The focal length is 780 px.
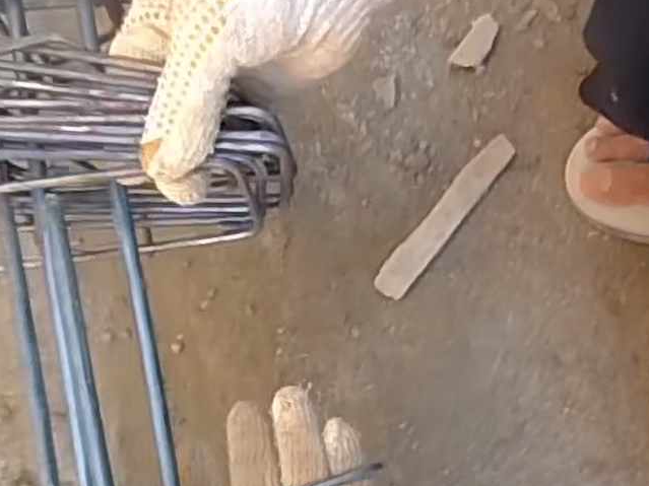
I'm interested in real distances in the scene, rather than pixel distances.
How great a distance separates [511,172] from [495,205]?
0.03 m

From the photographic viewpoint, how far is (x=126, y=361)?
1.852 ft

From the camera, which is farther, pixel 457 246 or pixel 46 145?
pixel 457 246

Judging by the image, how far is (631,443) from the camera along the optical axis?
19.72 inches

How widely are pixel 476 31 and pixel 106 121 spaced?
342mm

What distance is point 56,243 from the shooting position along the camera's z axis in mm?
362

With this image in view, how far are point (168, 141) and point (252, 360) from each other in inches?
10.56

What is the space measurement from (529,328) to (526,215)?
3.24 inches

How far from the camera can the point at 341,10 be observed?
12.81 inches

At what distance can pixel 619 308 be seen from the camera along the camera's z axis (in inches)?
20.78

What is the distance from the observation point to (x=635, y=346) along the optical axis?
52.4 cm

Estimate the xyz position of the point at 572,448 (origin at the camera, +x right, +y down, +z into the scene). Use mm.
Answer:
(170, 140, 507)

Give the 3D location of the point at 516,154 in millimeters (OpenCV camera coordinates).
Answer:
(143, -63, 561)

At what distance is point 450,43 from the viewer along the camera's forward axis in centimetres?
59.7

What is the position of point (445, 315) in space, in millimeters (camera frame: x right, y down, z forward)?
(88, 51, 541)

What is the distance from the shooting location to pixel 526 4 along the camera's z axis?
0.60 meters

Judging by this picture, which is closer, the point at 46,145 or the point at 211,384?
the point at 46,145

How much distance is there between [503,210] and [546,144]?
0.06m

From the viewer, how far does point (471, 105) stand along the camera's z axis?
1.940 ft

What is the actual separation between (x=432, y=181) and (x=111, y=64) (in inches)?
11.02
